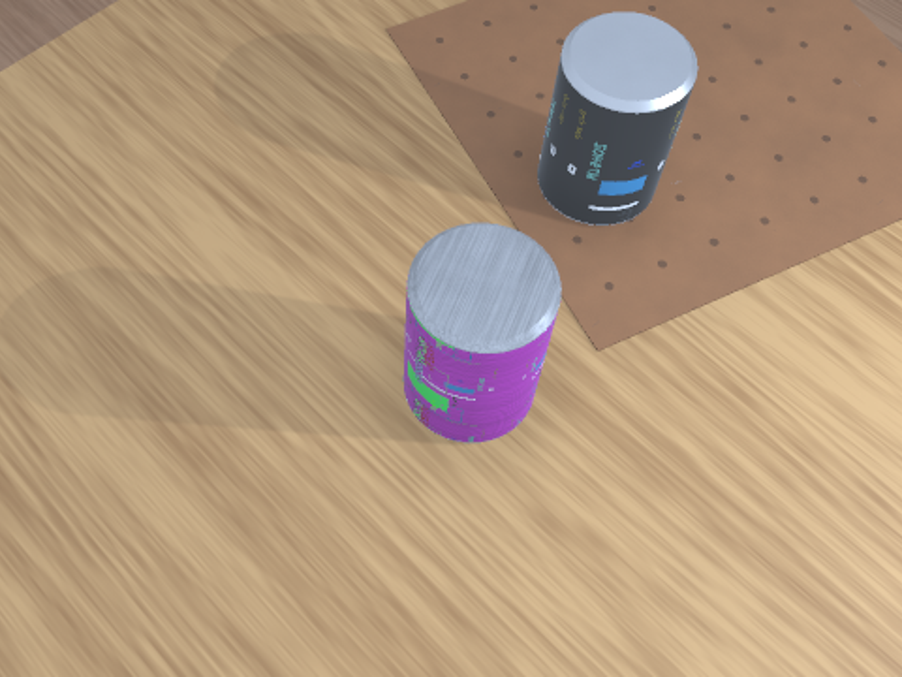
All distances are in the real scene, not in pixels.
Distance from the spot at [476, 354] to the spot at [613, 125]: 16.7 centimeters
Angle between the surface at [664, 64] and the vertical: 90 deg
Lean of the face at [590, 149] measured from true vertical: 0 deg
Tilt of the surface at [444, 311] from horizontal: 0 deg
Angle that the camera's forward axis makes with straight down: 30 deg
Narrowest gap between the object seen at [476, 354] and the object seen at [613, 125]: 9.4 centimeters
